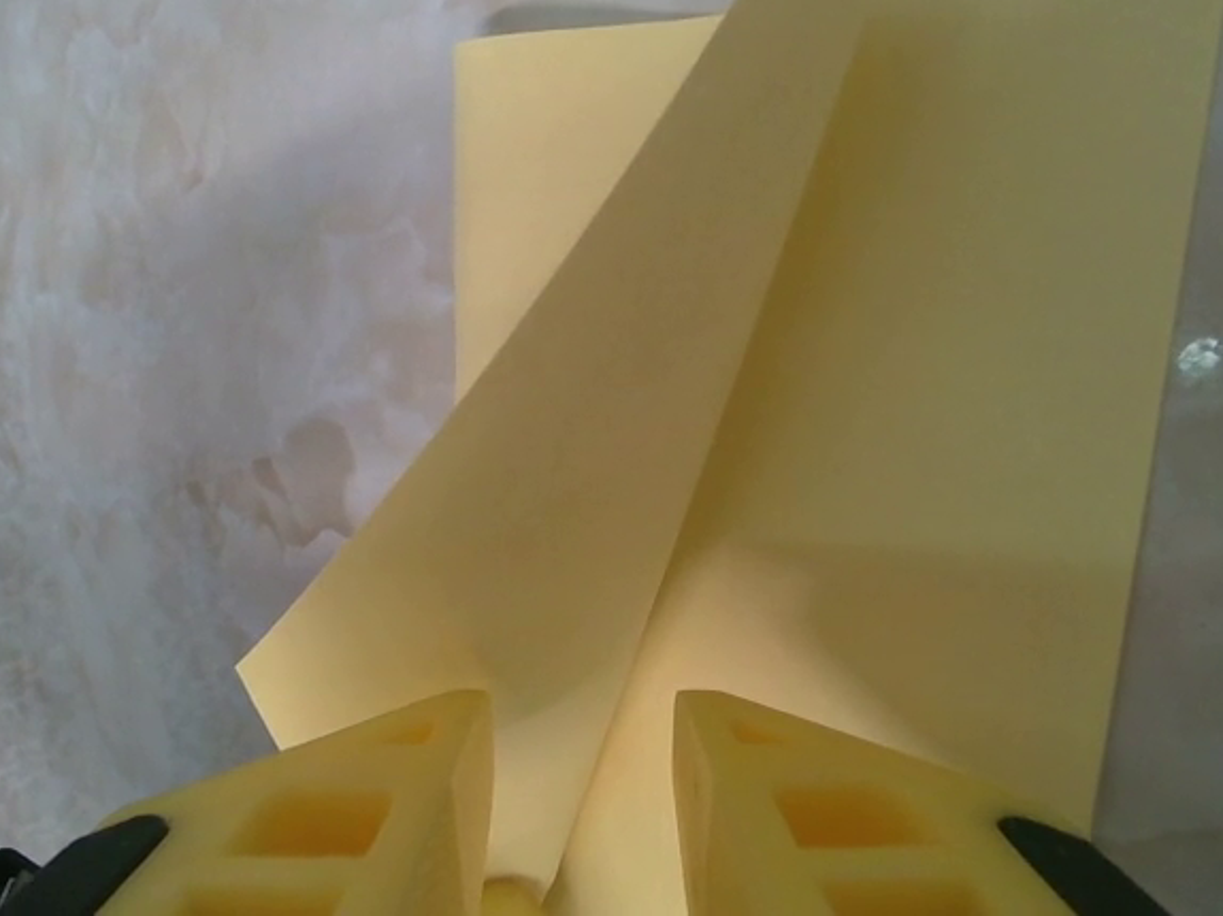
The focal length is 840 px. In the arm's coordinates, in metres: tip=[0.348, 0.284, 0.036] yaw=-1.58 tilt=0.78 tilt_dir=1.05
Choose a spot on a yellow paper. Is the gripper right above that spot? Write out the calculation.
Yellow paper: pixel (904, 569)
Where the gripper would land: (714, 659)
Error right in the image ≈ 0.026 m
Error up in the image ≈ 0.017 m
Image right, in the arm's axes = (cos(yaw), sin(yaw)) = (cos(-1.58), sin(-1.58)) = (-0.009, -1.000)
Image up, in the arm's axes = (-sin(yaw), cos(yaw)) = (1.000, -0.009)
Move = error right × image right + error up × image up = 0.026 × (-0.009, -1.000) + 0.017 × (1.000, -0.009) = (0.017, -0.026) m
New position = tip + move = (0.348, 0.284) + (0.017, -0.026) = (0.365, 0.258) m
Length of the move = √(0.017² + (-0.026)²) = 0.031 m
Lined up (within 0.02 m)? 0.031 ≥ 0.02, so no
